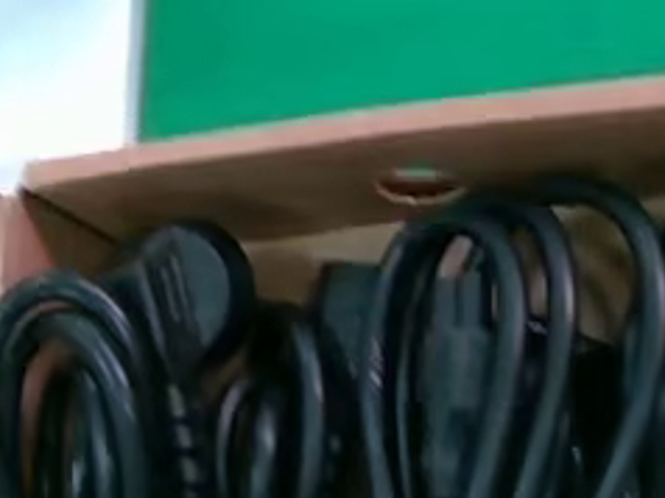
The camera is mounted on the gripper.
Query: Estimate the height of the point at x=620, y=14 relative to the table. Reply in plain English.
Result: It's 0.0 cm up.
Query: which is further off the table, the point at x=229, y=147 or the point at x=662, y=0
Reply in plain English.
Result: It's the point at x=229, y=147.
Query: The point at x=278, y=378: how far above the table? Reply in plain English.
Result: It's 2.6 cm up.
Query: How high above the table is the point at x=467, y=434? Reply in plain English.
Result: Its height is 3.9 cm.
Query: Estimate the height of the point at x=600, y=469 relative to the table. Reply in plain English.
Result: It's 3.5 cm up.
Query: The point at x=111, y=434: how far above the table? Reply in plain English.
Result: Its height is 4.9 cm.
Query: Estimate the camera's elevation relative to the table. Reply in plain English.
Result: It's 24.0 cm up.
